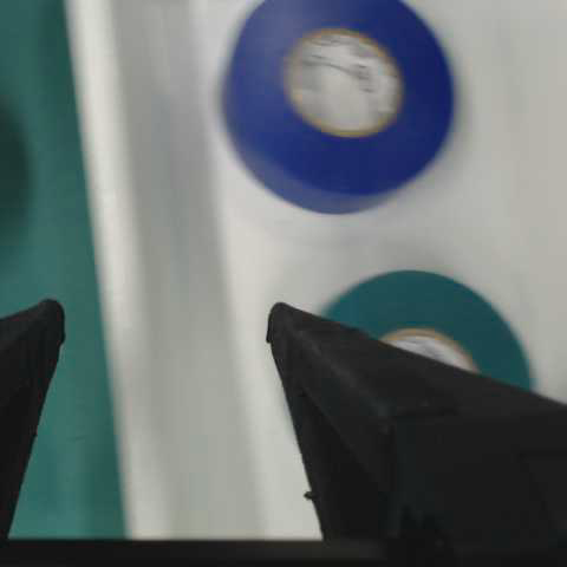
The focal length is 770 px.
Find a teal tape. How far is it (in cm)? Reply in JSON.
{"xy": [431, 319], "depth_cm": 23.8}
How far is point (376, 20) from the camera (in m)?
0.252
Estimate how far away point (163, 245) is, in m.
0.239
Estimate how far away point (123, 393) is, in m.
0.194
